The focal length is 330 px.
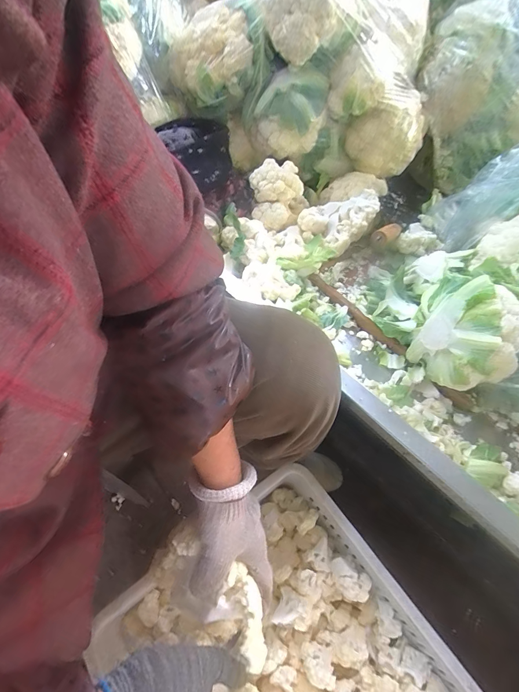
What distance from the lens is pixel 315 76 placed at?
512 mm

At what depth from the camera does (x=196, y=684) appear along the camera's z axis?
0.952 feet

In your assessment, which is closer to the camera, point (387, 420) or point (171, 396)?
point (171, 396)

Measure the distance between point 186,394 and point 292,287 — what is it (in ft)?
1.127

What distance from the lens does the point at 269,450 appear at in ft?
1.353

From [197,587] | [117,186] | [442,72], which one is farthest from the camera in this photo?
[442,72]

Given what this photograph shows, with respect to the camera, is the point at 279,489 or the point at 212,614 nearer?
the point at 212,614

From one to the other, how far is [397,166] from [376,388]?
1.399 ft

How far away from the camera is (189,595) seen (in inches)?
13.91

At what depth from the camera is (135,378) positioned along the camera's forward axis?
0.289 meters

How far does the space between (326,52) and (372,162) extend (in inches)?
8.42

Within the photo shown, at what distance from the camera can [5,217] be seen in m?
0.128

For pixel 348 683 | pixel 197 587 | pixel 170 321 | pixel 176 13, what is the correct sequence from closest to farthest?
pixel 170 321, pixel 197 587, pixel 348 683, pixel 176 13

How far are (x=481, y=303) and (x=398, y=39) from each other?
36.6 cm

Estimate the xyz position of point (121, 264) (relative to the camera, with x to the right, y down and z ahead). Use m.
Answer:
(-0.093, -0.055, 0.222)

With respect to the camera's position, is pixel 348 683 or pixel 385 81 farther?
pixel 385 81

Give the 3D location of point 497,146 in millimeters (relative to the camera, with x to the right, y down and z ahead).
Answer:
(396, -331, 548)

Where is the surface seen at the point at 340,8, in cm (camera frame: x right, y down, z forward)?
(10.7, -44.4, 43.5)

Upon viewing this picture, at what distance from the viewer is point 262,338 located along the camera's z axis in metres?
0.355

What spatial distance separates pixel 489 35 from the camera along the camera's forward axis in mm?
362

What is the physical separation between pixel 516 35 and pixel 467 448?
18.61 inches

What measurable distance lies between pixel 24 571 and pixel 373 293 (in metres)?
0.584

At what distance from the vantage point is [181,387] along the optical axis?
287 mm
